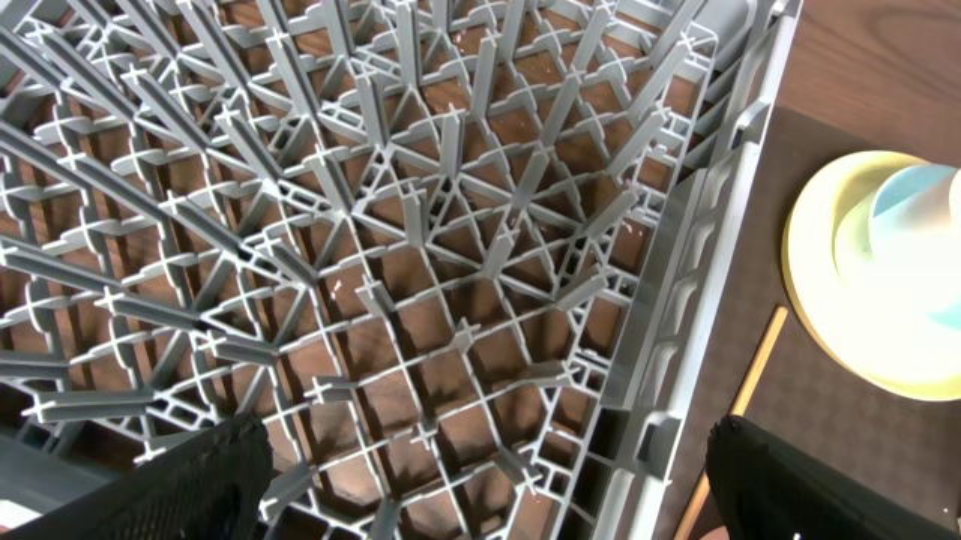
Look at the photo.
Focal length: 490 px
<question>How far forward until the jaws are level with the round yellow plate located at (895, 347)? No need to be exact. Use a full sentence.</question>
<answer>The round yellow plate lies ahead of the gripper tips, along the gripper axis, by 221 millimeters.</answer>
<question>Right or left: which way to slide the gripper toward the round yellow plate? Use a full sentence.</question>
<answer>With respect to the fingers, the round yellow plate is located on the right.</answer>
